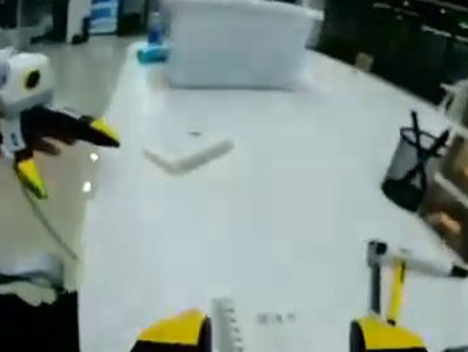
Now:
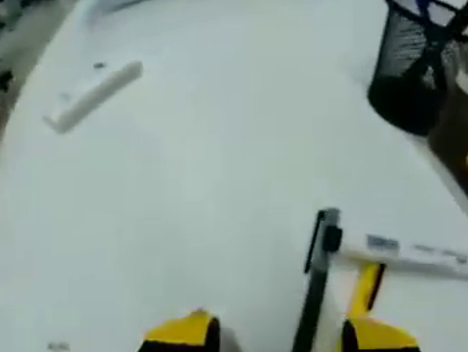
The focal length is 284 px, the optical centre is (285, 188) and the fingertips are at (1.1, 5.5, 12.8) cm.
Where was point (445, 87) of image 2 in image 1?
[426, 184]
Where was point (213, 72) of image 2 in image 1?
[286, 161]
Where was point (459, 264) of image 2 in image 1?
[440, 266]
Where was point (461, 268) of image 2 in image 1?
[442, 269]
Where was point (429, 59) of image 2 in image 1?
[418, 169]
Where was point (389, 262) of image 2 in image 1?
[408, 262]
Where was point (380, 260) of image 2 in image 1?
[404, 260]
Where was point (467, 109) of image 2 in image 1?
[439, 192]
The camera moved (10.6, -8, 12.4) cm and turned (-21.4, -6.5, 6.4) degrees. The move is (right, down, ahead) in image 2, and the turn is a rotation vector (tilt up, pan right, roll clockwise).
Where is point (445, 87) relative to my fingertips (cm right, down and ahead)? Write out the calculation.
Match in image 1: (426, 184)
Lens distortion: too large to triangulate
Estimated depth ~ 17.1 cm
Right of the camera ~ 11.5 cm
Down from the camera ~ -7.2 cm
From the fingertips = (right, down, depth) - fingertips = (11.5, -7.2, 17.1) - (1.1, 5.5, 12.8) = (10.4, -12.7, 4.3) cm
Between the fingers? no
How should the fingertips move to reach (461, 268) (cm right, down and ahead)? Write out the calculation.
Match in image 1: (442, 269)
Lens distortion: significant, but it mostly cancels in the depth
Corrected for the turn = (442, 269) rotated by (21.4, 6.5, -6.4) degrees = (485, 142)
Parallax in y = 142 - 268 = -126 px
Pixels from centre = 142 - 188 = -46 px
Depth = (focal length * move down - pixels from centre * move ahead) / parallax = (284 * (-8) - (-46) * 12.4) / (-126) = (-2272 - (-570.4)) / (-126) = -1701.6 / (-126) = 13.5 cm
Right of the camera ~ 10.1 cm
Down from the camera ~ 4.6 cm
From the fingertips = (right, down, depth) - fingertips = (10.1, 4.6, 13.5) - (1.1, 5.5, 12.8) = (9.0, -0.9, 0.7) cm
Between the fingers? no
